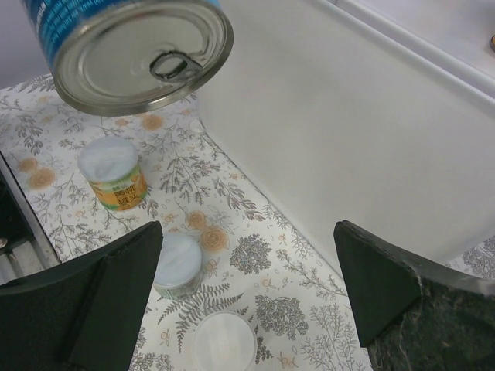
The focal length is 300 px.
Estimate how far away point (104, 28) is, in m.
0.109
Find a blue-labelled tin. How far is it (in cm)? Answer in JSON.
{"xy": [122, 57], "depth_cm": 12.4}
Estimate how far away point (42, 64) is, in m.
0.648
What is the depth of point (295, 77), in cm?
30.1
